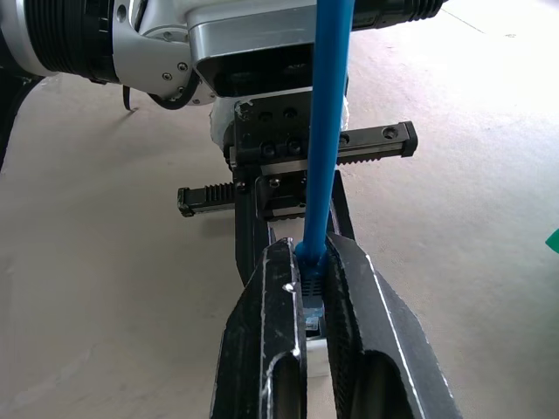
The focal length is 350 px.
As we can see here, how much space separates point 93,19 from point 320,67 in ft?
0.493

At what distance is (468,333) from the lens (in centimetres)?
14.2

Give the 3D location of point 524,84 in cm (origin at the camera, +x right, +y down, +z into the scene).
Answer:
(17.1, -8.6, 23.4)

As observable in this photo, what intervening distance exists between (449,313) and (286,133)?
0.104m

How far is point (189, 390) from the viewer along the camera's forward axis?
0.458 feet

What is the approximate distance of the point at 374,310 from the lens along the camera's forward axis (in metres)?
0.064

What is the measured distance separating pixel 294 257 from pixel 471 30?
298 millimetres

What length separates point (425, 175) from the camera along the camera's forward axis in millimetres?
196

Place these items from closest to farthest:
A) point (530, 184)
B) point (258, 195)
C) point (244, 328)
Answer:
1. point (244, 328)
2. point (258, 195)
3. point (530, 184)

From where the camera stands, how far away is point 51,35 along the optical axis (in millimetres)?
162

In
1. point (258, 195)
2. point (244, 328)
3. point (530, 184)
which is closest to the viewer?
point (244, 328)

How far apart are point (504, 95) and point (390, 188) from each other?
116 millimetres

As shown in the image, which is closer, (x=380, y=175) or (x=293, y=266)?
(x=293, y=266)

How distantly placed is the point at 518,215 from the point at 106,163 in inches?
9.61

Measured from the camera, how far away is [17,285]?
0.177 m

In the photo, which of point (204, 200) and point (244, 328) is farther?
point (204, 200)

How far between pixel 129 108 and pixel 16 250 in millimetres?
129

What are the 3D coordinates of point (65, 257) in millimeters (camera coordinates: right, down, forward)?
(-113, 26, 185)

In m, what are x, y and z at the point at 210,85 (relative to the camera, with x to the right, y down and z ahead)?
(-0.020, -0.038, 0.107)

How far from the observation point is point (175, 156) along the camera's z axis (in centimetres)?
22.3

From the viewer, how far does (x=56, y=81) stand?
0.300 m

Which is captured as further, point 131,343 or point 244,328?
point 131,343

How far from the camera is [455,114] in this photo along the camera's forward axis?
0.731 feet
